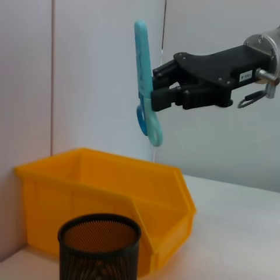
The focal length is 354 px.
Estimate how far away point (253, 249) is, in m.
0.560
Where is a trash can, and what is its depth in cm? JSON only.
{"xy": [152, 192], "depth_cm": 54.6}
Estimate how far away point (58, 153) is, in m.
0.559
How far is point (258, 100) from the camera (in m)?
0.831
